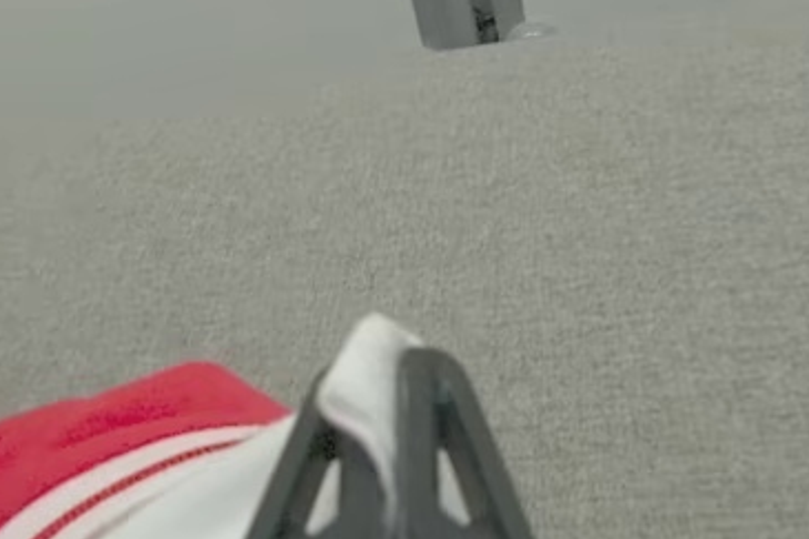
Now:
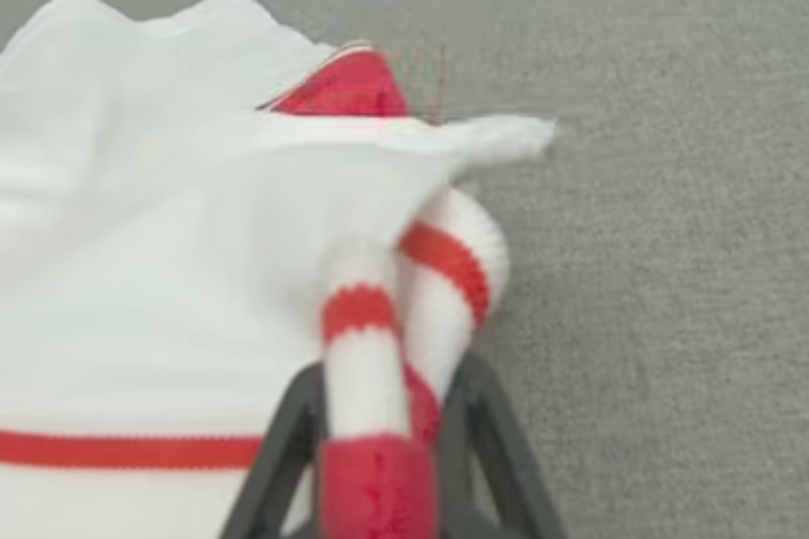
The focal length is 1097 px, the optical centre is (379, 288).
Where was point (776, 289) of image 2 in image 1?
out of view
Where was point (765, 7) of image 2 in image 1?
out of view
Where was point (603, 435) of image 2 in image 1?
out of view
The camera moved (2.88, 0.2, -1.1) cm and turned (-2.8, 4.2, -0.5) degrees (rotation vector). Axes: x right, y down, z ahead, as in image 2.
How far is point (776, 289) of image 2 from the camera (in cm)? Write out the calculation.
Same point in image 1: out of view, so can't triangulate
Depth by eye ≈ 22.0 cm
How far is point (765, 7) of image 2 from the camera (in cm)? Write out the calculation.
Same point in image 1: out of view, so can't triangulate
Depth by eye ≈ 32.3 cm
